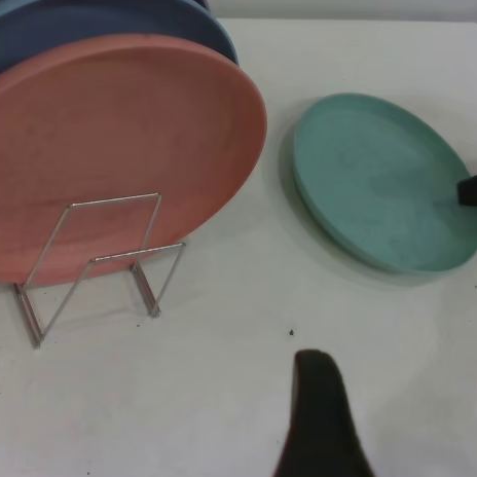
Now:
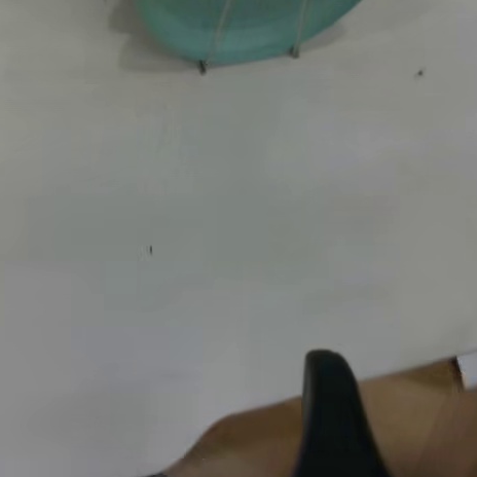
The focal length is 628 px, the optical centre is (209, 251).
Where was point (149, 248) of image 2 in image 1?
out of view
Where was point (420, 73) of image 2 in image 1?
[292, 333]
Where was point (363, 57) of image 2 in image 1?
[230, 311]
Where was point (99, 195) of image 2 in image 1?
out of view
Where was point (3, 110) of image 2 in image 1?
out of view
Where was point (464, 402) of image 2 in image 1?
out of view
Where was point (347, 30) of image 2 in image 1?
[209, 278]
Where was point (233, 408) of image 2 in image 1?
out of view
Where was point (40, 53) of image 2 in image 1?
out of view
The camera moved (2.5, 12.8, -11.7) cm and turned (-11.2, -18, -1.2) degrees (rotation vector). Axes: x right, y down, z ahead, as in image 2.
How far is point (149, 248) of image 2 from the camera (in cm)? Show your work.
Same point in image 1: out of view, so can't triangulate
Depth: about 48.4 cm
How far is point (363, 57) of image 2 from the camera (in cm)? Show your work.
Same point in image 1: (230, 311)
Lens distortion: small
Without the rotation = (230, 311) rotated by (11.2, 18, 1.2) degrees = (437, 189)
Shift in y = 189 - 57 = 132 px
Pixels from centre = 189 - 251 = -62 px
Depth = (focal length * move down - pixels from centre * move ahead) / shift = (628 * 12.8 - (-62) * (-11.7)) / 132 = (8038.4 - 725.4) / 132 = 7313 / 132 = 55.4 cm
